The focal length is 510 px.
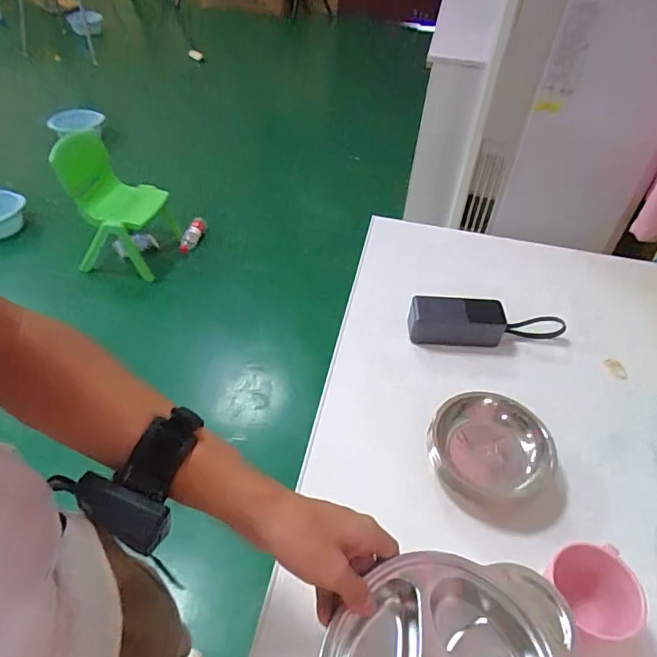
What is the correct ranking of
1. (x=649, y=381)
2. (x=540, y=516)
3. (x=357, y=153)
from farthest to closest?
(x=357, y=153), (x=649, y=381), (x=540, y=516)

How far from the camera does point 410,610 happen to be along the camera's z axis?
421 millimetres

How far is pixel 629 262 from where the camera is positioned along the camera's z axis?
0.942m

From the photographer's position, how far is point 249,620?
4.225 feet

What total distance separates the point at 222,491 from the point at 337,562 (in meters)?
0.098

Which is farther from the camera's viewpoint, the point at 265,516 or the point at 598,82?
the point at 598,82

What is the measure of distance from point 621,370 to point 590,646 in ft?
1.286

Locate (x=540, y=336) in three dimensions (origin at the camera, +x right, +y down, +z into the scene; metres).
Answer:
(0.324, 0.013, 0.785)

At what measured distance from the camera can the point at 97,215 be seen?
2357 mm

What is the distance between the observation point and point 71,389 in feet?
1.258

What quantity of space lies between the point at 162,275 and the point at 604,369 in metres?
2.064

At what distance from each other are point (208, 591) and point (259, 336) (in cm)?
120.9

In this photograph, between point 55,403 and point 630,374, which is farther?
point 630,374

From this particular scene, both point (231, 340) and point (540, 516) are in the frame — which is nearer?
point (540, 516)

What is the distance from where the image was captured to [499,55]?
53.60 inches

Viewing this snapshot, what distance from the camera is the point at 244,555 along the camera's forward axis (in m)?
1.304

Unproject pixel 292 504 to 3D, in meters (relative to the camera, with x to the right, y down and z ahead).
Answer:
(-0.027, 0.134, 0.390)

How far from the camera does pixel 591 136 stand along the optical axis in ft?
3.846

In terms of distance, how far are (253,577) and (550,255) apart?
1035 millimetres

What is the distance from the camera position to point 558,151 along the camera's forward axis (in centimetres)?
121.6

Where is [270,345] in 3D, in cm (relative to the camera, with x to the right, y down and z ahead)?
(-25.9, 7.7, 228.3)

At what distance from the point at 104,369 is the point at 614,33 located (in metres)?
1.084

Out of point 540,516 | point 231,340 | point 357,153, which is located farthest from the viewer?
point 231,340
